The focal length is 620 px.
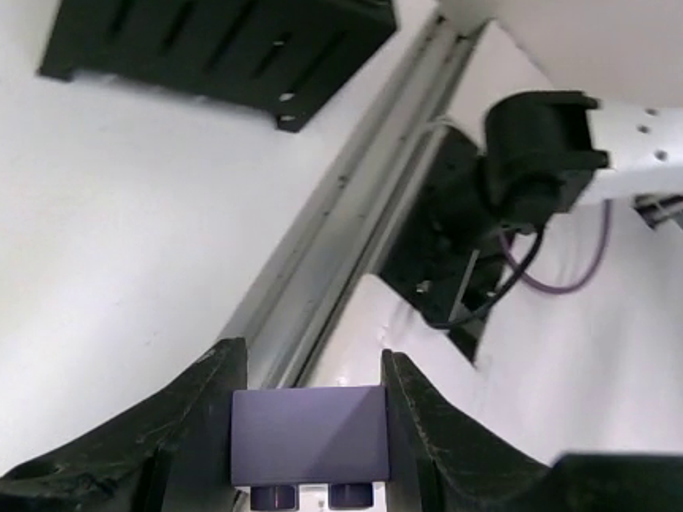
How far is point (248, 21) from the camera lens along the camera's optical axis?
36.9cm

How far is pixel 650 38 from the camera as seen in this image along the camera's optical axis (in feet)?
2.174

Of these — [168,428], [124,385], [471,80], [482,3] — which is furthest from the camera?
[482,3]

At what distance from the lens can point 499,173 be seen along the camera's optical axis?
0.438 m

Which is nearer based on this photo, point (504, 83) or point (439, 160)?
point (439, 160)

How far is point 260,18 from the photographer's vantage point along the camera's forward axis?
1.212 feet

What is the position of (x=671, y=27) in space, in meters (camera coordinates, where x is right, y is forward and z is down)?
(0.337, 0.647, -0.233)

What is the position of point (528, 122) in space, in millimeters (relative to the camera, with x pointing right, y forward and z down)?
(127, 427, -90)

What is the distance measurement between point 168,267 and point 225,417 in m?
0.283

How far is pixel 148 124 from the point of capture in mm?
420

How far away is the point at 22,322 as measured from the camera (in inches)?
13.02

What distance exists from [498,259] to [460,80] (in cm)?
19.9

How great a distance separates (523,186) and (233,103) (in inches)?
8.27

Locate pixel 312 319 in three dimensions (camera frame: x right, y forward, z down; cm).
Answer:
(-2.1, 45.8, 4.7)

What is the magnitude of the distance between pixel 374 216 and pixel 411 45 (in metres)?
0.208

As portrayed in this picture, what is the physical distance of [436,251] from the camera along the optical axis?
1.707 ft

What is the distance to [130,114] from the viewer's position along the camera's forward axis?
41.5cm

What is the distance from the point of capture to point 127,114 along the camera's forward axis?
0.413 meters

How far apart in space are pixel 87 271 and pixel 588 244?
52.4cm

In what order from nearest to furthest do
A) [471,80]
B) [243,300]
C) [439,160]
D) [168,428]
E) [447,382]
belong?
[168,428] → [243,300] → [447,382] → [439,160] → [471,80]

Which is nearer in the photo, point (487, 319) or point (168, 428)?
point (168, 428)

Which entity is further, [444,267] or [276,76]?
[444,267]

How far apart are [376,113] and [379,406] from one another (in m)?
0.481
